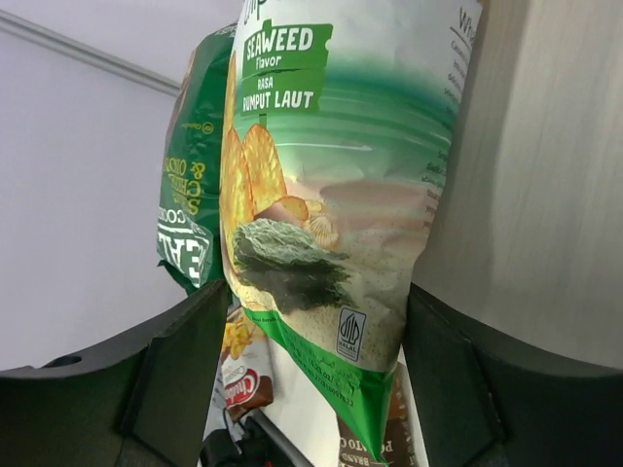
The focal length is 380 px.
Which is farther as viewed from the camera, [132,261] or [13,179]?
[132,261]

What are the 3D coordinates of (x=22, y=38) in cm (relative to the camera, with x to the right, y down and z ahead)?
(-57.4, -39.1, 74.1)

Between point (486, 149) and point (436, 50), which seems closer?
point (436, 50)

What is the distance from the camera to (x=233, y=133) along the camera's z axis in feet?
0.44

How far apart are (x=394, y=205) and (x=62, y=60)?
0.94 meters

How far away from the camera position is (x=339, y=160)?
112 millimetres

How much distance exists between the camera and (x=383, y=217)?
115 millimetres

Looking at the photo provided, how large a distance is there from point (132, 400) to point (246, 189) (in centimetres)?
7.6

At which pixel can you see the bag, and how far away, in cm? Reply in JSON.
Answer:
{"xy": [321, 175], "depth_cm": 11.3}

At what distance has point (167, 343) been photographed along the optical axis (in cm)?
8.7

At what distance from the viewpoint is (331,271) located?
117mm

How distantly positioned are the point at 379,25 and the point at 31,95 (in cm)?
91.3

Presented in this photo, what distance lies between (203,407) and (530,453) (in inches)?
3.40

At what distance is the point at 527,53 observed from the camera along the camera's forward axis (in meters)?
0.15

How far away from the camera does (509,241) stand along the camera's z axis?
0.15m

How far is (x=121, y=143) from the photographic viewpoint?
871 mm

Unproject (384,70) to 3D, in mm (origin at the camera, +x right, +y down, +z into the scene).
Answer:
(20, -48, 108)

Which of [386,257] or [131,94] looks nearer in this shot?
[386,257]
